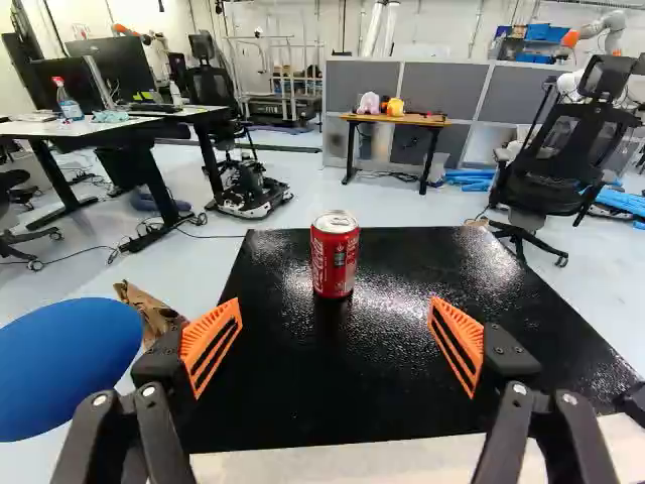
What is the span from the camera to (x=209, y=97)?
2056mm

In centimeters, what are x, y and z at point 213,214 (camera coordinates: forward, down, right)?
(211.5, -35.3, -105.6)

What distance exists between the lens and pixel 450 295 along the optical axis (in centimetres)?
33.0

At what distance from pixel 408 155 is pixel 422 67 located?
2.801 feet

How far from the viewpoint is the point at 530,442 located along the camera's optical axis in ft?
0.634

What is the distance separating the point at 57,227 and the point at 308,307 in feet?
9.184

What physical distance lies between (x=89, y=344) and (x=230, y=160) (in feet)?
8.798

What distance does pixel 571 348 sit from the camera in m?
0.267

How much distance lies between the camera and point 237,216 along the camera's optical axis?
206.6 cm

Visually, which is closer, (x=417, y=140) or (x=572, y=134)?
(x=572, y=134)

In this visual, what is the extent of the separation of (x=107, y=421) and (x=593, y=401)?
36.9cm

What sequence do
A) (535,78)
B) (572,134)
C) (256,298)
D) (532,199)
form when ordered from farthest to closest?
(535,78) > (532,199) > (572,134) > (256,298)

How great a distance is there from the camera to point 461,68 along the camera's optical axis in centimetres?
234.2

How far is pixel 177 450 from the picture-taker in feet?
0.269

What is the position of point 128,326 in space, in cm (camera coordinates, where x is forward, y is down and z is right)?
(53.9, 16.4, -46.5)

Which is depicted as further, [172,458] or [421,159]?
[421,159]

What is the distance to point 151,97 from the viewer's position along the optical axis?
1.677 metres

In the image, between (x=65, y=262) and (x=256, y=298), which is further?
(x=65, y=262)

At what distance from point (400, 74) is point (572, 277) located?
2.329 metres

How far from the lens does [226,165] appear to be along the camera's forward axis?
8.908ft

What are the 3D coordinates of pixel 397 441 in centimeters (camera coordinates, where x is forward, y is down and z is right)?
(19.5, 15.3, 5.3)

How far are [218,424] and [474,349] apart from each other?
207mm

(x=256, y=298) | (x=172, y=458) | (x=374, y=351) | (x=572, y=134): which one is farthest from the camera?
(x=572, y=134)
